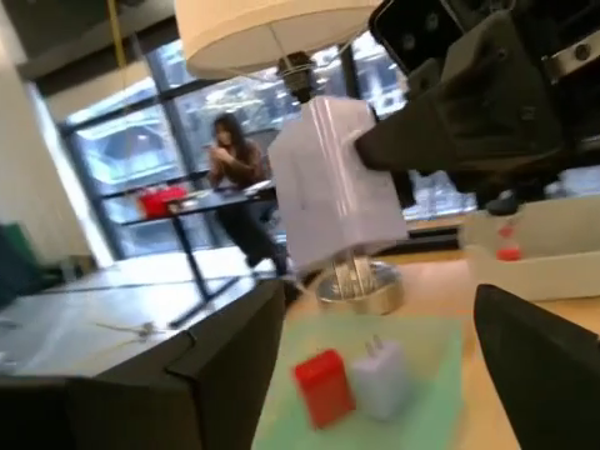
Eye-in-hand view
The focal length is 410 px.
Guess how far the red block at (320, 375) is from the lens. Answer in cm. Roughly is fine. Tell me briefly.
The red block at (320, 375) sits 37 cm from the camera.
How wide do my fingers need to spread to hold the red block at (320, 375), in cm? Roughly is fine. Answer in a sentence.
The true width of the red block at (320, 375) is 4 cm.
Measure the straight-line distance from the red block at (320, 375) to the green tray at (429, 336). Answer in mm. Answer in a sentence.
The estimated distance from the green tray at (429, 336) to the red block at (320, 375) is 108 mm.
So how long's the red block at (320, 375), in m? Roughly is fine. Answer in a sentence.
Judging from the image, the red block at (320, 375) is about 0.07 m long.
